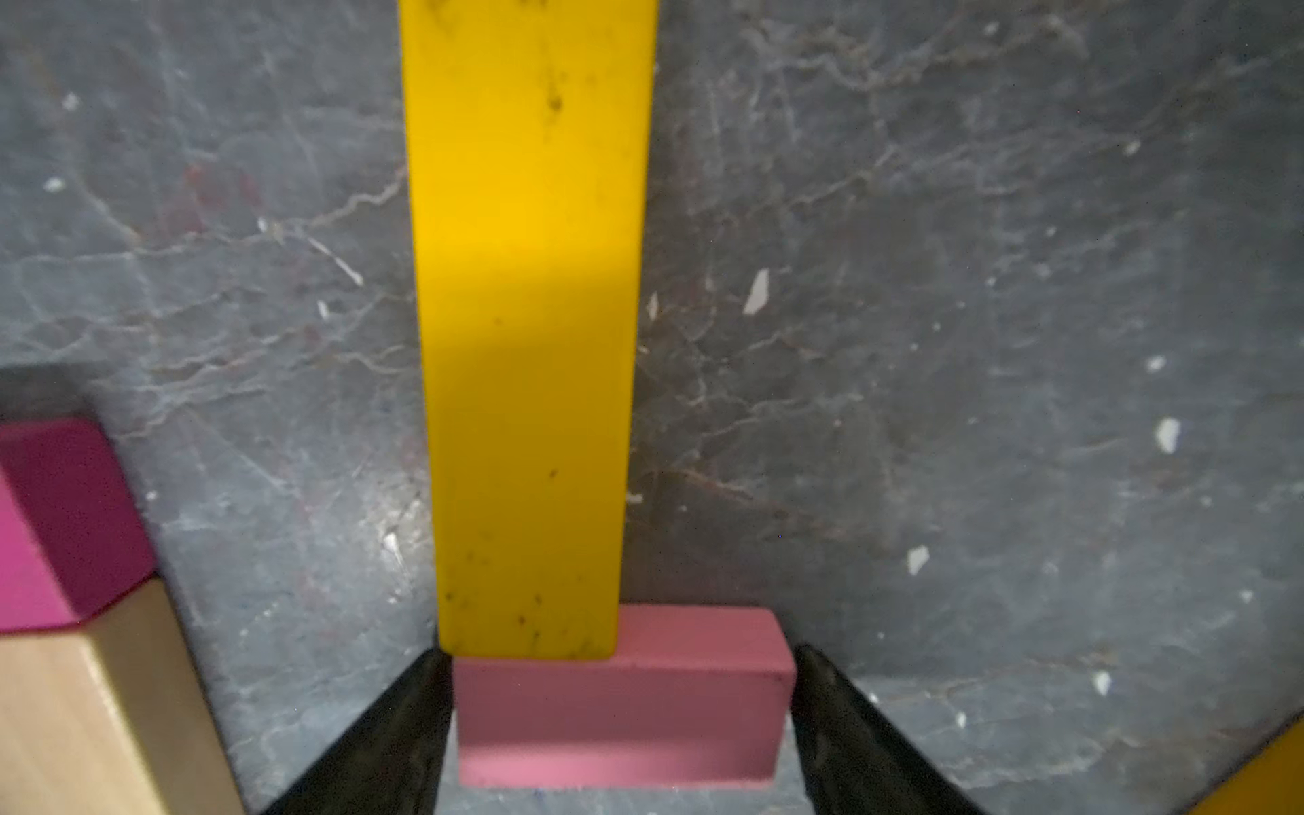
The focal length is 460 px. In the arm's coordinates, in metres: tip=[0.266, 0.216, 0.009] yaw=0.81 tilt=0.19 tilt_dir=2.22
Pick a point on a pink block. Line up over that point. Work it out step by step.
Pink block: pixel (621, 712)
Where the gripper would land: (634, 668)
Error right in the picture ≈ -0.003 m
Error up in the picture ≈ 0.004 m
Picture right, in the arm's axes = (cos(yaw), sin(yaw)) = (cos(0.81), sin(0.81)) = (0.689, 0.724)
Picture up, in the arm's axes = (-sin(yaw), cos(yaw)) = (-0.724, 0.689)
Move = error right * picture right + error up * picture up = -0.003 * (0.689, 0.724) + 0.004 * (-0.724, 0.689) = (-0.005, 0.001) m
Target = tip + move = (0.266, 0.216) + (-0.005, 0.001) = (0.261, 0.217) m
Distance to move = sqrt((-0.005)^2 + 0.001^2) = 0.005 m
Lined up to begin with (within 0.02 m)? 0.005 < 0.02, so yes
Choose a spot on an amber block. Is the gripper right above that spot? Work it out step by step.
Amber block: pixel (527, 317)
Where the gripper would land: (634, 668)
Error right in the picture ≈ -0.016 m
Error up in the picture ≈ 0.069 m
Picture right, in the arm's axes = (cos(yaw), sin(yaw)) = (cos(0.81), sin(0.81)) = (0.689, 0.724)
Picture up, in the arm's axes = (-sin(yaw), cos(yaw)) = (-0.724, 0.689)
Move = error right * picture right + error up * picture up = -0.016 * (0.689, 0.724) + 0.069 * (-0.724, 0.689) = (-0.061, 0.036) m
Target = tip + move = (0.266, 0.216) + (-0.061, 0.036) = (0.205, 0.252) m
Distance to move = sqrt((-0.061)^2 + 0.036^2) = 0.071 m
Lined up (within 0.02 m)? 0.071 >= 0.02, so no
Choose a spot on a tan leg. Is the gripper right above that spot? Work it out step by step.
Tan leg: pixel (92, 719)
Where the gripper would land: (634, 668)
Error right in the picture ≈ -0.093 m
Error up in the picture ≈ 0.006 m (as if seen from straight overhead; perspective puts the point's pixel below the landing spot)
Picture right, in the arm's axes = (cos(yaw), sin(yaw)) = (cos(0.81), sin(0.81)) = (0.689, 0.724)
Picture up, in the arm's axes = (-sin(yaw), cos(yaw)) = (-0.724, 0.689)
Move = error right * picture right + error up * picture up = -0.093 * (0.689, 0.724) + 0.006 * (-0.724, 0.689) = (-0.068, -0.063) m
Target = tip + move = (0.266, 0.216) + (-0.068, -0.063) = (0.198, 0.153) m
Distance to move = sqrt((-0.068)^2 + (-0.063)^2) = 0.093 m
Lined up (within 0.02 m)? 0.093 >= 0.02, so no
